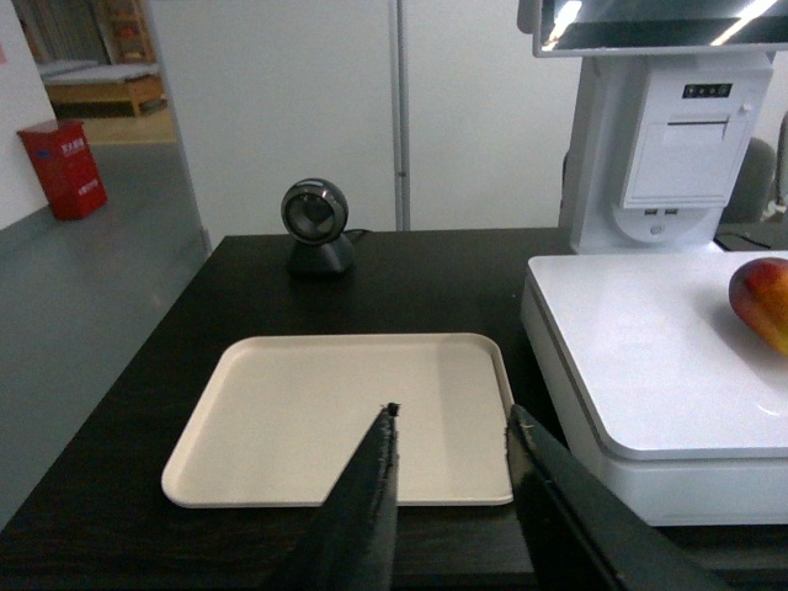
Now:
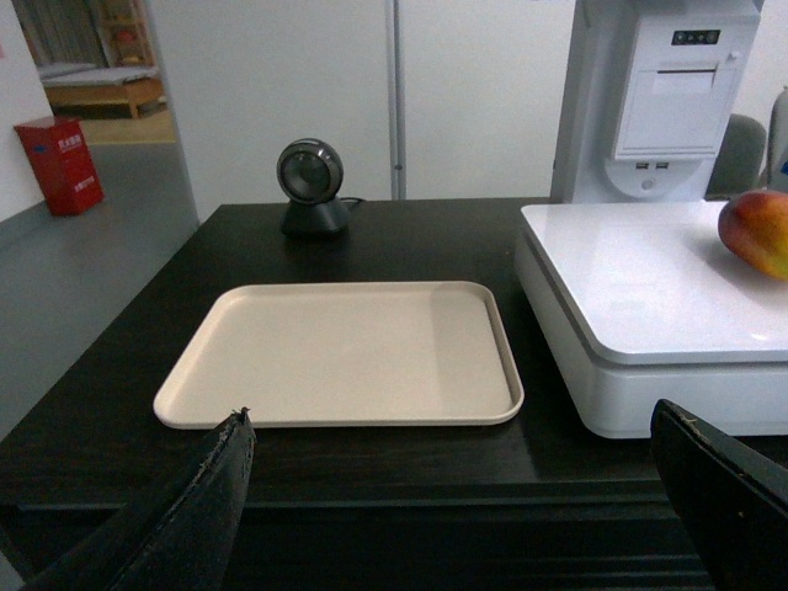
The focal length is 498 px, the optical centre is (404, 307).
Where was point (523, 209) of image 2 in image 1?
[530, 261]
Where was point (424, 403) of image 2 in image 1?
[431, 477]
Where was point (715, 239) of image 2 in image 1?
[725, 303]
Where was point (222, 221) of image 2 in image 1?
[227, 255]
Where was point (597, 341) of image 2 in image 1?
[607, 434]
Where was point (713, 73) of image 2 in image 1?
[724, 124]
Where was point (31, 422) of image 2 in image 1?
[40, 497]
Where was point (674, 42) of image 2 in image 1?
[684, 95]
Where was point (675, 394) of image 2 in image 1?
[685, 487]
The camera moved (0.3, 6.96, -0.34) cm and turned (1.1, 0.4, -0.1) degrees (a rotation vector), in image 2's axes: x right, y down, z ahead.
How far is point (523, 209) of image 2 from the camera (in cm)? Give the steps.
Same point in image 1: (530, 261)
Lens distortion: small
With the camera's turn undone = (530, 261) rotated by (-1.1, -0.4, 0.1) degrees = (526, 271)
Parallax in y = 271 - 209 = 62 px
Pixels from centre = 271 - 307 = -36 px
Depth = (focal length · move down - pixels from centre · move ahead) / parallax = (498 · 6.96 - (-36) · (-0.34)) / 62 = (3466.08 - 12.24) / 62 = 3453.84 / 62 = 55.7 cm
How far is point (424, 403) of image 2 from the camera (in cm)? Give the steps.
Same point in image 1: (431, 477)
Lens distortion: small
With the camera's turn undone = (431, 477) rotated by (-1.1, -0.4, 0.1) degrees = (427, 488)
Parallax in y = 488 - 403 = 85 px
Pixels from centre = 488 - 307 = 181 px
Depth = (focal length · move down - pixels from centre · move ahead) / parallax = (498 · 6.96 - 181 · (-0.34)) / 85 = (3466.08 - (-61.54)) / 85 = 3527.62 / 85 = 41.5 cm
